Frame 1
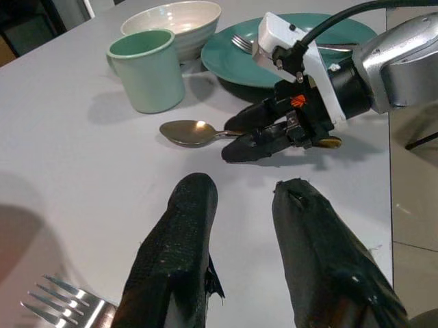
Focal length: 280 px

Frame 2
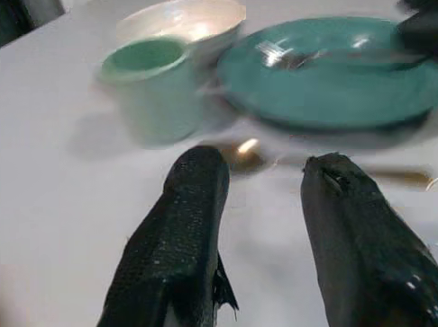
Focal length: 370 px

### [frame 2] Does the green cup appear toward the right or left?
left

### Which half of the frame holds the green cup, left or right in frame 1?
left

